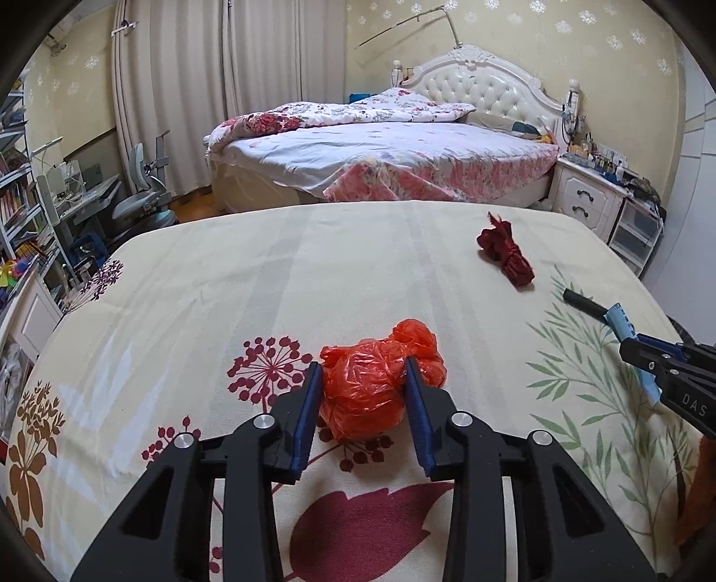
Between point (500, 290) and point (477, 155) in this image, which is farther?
point (477, 155)

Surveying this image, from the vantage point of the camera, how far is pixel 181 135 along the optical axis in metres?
1.742

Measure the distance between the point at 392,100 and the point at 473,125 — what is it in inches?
32.27

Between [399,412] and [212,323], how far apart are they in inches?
6.23

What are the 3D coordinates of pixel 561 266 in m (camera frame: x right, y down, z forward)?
(0.219, -0.038, 0.242)

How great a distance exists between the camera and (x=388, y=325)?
19.0 cm

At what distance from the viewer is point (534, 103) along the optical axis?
1369 mm

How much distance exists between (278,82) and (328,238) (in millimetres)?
2842

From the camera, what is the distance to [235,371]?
160 mm

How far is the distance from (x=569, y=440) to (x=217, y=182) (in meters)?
2.188

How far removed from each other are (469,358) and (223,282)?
214 millimetres

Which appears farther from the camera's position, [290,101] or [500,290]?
[290,101]

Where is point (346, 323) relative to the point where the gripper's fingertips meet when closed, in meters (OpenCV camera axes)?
(-0.011, -0.019, 0.062)

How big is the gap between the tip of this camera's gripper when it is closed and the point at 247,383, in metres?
0.077

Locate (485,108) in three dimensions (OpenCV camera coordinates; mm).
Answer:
(1026, -1595, 1691)

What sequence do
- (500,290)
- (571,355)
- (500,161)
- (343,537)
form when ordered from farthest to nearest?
(500,161) > (500,290) > (571,355) > (343,537)

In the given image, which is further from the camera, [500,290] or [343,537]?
[500,290]

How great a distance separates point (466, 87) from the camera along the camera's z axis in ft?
5.608

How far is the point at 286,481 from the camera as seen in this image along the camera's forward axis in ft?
0.209

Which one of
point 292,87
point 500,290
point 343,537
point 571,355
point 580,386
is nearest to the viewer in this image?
point 343,537

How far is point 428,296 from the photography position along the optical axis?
21.2 cm

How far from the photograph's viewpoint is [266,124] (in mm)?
976

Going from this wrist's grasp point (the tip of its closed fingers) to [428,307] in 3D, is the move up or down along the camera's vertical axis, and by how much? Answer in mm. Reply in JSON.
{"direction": "up", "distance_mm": 30}

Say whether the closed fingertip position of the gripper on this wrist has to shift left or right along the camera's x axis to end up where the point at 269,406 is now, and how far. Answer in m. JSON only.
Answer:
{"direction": "left", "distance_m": 0.053}

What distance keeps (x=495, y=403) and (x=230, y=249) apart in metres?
0.283

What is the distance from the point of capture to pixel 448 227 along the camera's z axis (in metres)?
0.296

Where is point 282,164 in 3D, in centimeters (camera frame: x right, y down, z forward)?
(-22.9, -39.2, 69.6)
